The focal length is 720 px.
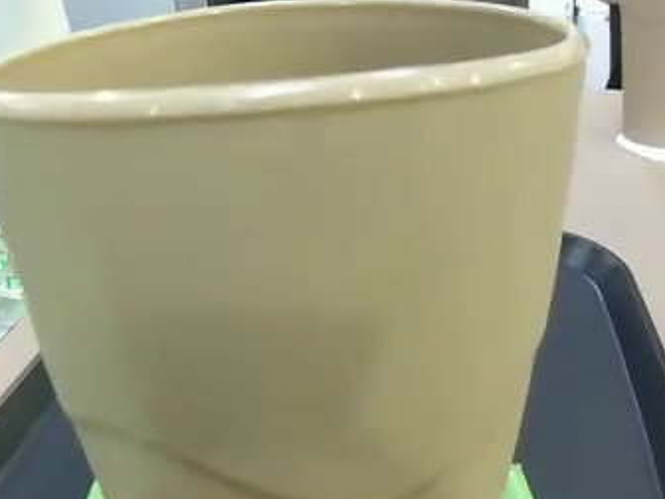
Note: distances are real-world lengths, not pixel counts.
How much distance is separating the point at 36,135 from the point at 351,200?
0.097 feet

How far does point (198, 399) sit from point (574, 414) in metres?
0.221

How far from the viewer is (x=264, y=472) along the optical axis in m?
0.079

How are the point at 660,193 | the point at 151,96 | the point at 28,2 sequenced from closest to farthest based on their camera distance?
the point at 151,96
the point at 660,193
the point at 28,2

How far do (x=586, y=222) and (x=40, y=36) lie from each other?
18.51 inches

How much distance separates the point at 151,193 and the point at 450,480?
53 millimetres

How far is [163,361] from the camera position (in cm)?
7.2

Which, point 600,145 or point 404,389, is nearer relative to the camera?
point 404,389

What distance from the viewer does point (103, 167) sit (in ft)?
0.199

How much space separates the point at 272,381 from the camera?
71 millimetres

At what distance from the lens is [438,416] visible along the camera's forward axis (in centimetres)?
8.0

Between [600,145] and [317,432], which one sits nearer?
[317,432]

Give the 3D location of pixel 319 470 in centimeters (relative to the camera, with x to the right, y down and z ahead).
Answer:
(-0.1, 2.5, 7.9)

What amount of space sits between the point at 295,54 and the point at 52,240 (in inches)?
2.69

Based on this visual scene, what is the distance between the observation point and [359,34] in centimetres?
12.1

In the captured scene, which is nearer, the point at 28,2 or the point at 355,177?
the point at 355,177

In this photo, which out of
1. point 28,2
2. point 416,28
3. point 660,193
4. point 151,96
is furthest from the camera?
point 28,2

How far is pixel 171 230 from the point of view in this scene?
6.3cm

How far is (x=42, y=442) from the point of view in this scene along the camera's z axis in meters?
0.261

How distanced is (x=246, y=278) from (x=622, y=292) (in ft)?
0.952

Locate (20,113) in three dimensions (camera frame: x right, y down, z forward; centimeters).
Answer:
(-2.9, -1.3, 6.1)

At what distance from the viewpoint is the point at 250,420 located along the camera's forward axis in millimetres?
75

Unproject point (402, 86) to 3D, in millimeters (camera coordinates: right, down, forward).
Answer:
(6, -14, 59)
